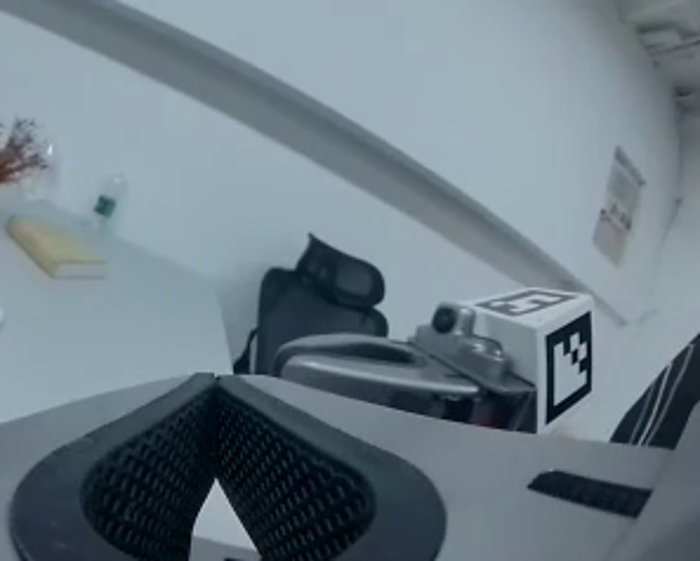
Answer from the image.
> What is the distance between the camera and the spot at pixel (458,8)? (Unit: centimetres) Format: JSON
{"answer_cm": 118.9}
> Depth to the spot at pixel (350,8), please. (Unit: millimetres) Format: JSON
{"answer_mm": 1015}
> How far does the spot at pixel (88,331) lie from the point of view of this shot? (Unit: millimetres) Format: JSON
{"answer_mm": 486}
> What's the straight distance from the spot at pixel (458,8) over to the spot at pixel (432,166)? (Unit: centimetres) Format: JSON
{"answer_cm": 62.9}
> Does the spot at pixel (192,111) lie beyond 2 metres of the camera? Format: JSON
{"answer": false}
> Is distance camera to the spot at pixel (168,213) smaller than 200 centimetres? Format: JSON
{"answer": true}
